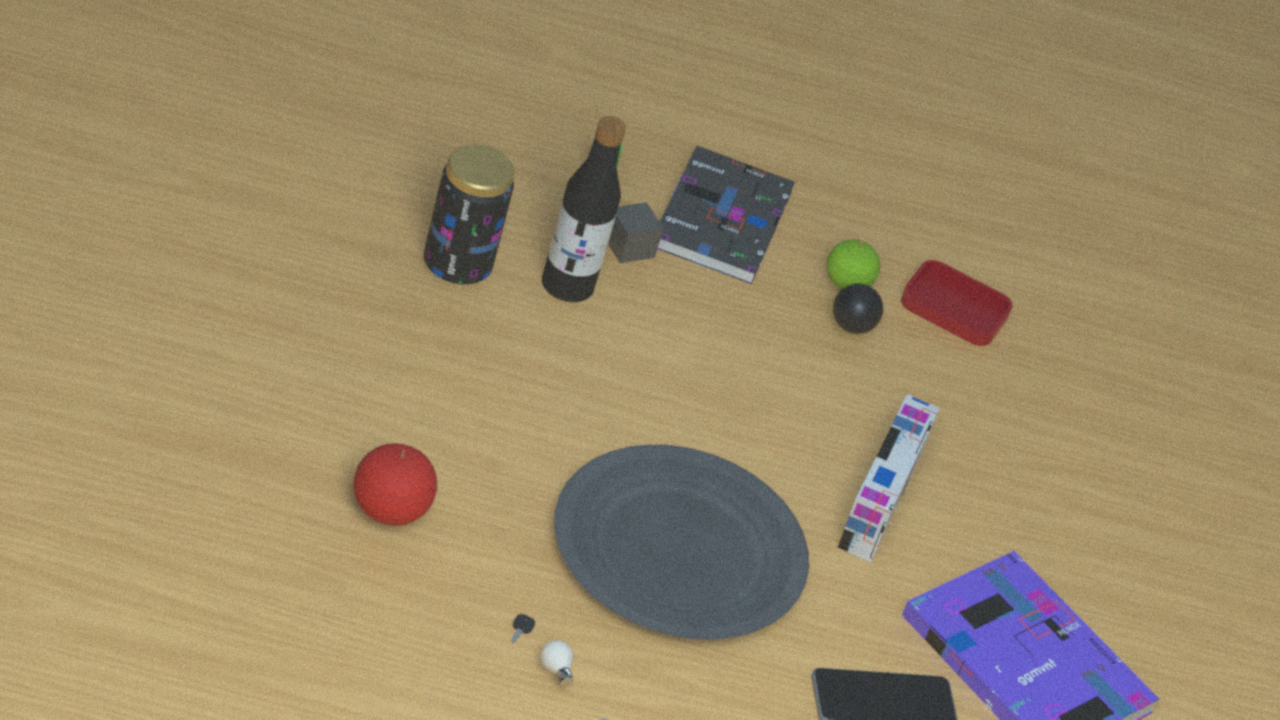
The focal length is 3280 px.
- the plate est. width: 0.27 meters.
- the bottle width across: 0.06 meters.
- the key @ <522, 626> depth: 3.23 meters.
